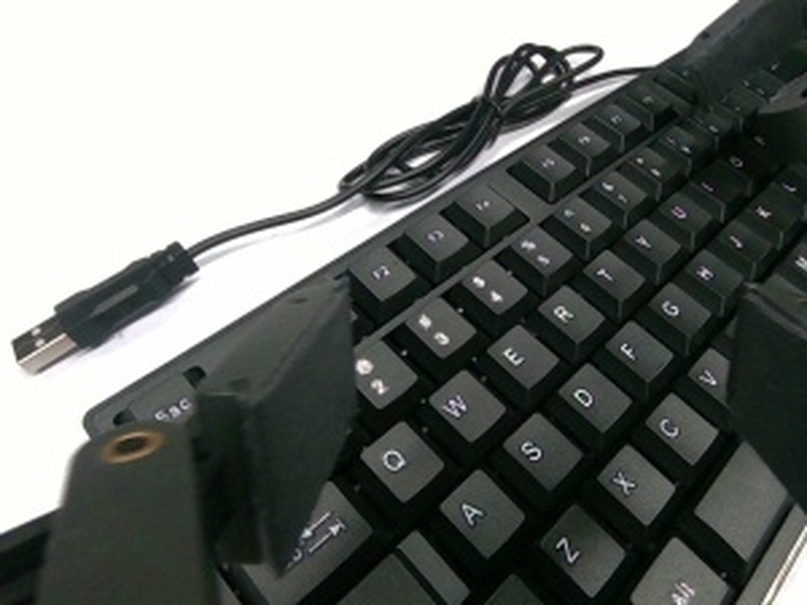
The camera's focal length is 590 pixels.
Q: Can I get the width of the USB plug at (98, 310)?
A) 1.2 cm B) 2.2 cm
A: A
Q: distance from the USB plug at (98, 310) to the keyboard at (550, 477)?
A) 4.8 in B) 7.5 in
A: A
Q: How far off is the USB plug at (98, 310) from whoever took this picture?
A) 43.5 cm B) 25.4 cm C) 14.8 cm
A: C
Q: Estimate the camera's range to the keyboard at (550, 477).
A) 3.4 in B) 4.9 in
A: B
